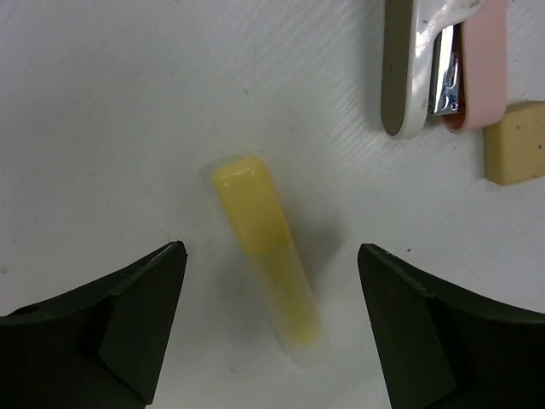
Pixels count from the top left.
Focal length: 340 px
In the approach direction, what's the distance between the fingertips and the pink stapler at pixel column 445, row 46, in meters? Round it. 0.03 meters
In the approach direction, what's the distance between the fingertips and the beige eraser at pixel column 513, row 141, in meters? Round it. 0.03 meters
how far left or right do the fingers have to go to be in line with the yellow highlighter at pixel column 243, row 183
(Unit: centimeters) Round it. left: 1 centimeter
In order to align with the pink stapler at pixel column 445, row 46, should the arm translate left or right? right
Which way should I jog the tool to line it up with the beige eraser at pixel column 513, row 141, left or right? right
